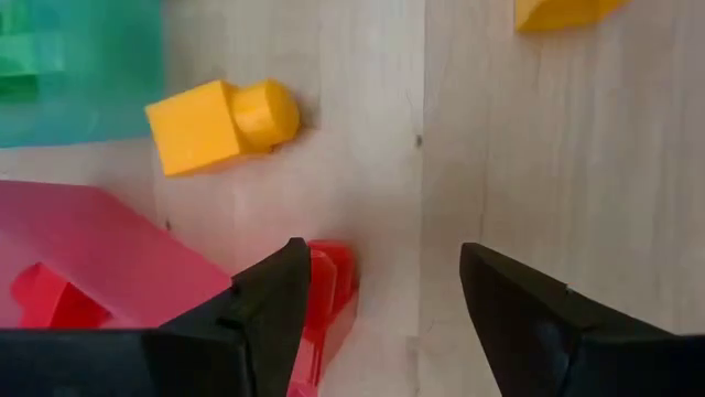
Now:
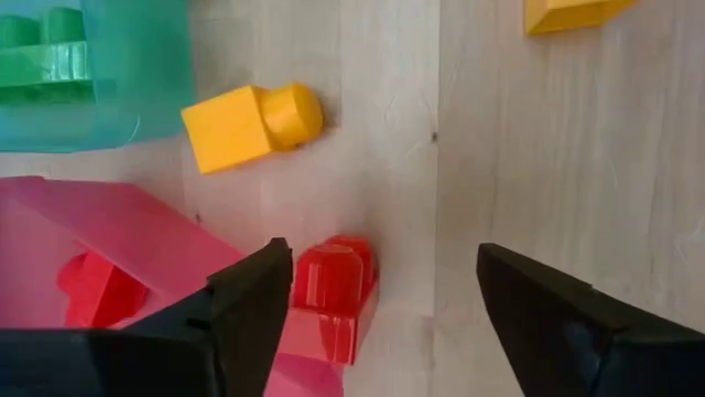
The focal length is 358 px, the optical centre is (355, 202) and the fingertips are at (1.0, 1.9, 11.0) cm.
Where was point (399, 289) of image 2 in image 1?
[381, 304]
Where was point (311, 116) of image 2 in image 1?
[285, 116]
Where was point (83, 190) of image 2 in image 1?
[37, 194]
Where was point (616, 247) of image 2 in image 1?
[617, 259]
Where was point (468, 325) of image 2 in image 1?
[456, 348]
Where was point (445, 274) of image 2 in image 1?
[431, 289]
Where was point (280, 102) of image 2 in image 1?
[251, 99]
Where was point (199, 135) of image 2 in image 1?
[164, 133]
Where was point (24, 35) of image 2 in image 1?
out of view
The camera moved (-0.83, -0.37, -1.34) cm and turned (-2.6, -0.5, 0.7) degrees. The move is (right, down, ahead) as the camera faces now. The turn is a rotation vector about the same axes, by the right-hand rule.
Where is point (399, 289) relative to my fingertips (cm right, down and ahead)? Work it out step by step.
Match in image 1: (381, 304)
Lens distortion: small
Without the rotation = (381, 304) rotated by (2.6, 0.5, -0.7) degrees = (385, 286)
Disparity in x = 385 - 399 = -14 px
Pixels from centre = 385 - 355 = 30 px
Depth = (focal length * move right - pixels from centre * move ahead) / disparity = (358 * (-0.83) - 30 * (-1.34)) / (-14) = (-297.14 - (-40.2)) / (-14) = -256.94 / (-14) = 18.4 cm
Right of the camera = (x - centre x) * depth / focal length = (399 - 355) * 18.4 / 358 = 2.3 cm
Down from the camera = (y - centre y) * depth / focal length = (289 - 202) * 18.4 / 358 = 4.5 cm
Offset = (right, down, depth) - fingertips = (2.3, 4.5, 18.4) - (1.0, 1.9, 11.0) = (1.3, 2.6, 7.4) cm
Between the fingers? no
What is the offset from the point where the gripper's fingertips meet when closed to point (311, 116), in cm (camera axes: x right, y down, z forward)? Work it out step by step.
Match in image 1: (285, 116)
Lens distortion: small
Without the rotation = (285, 116) rotated by (2.6, 0.5, -0.7) degrees = (286, 100)
Disparity in x = 286 - 311 = -25 px
Pixels from centre = 286 - 355 = -69 px
Depth = (focal length * move right - pixels from centre * move ahead) / disparity = (358 * (-0.83) - (-69) * (-1.34)) / (-25) = (-297.14 - 92.46) / (-25) = -389.6 / (-25) = 15.6 cm
Right of the camera = (x - centre x) * depth / focal length = (311 - 355) * 15.6 / 358 = -1.9 cm
Down from the camera = (y - centre y) * depth / focal length = (116 - 202) * 15.6 / 358 = -3.7 cm
Offset = (right, down, depth) - fingertips = (-1.9, -3.7, 15.6) - (1.0, 1.9, 11.0) = (-2.9, -5.6, 4.6) cm
Between the fingers? no
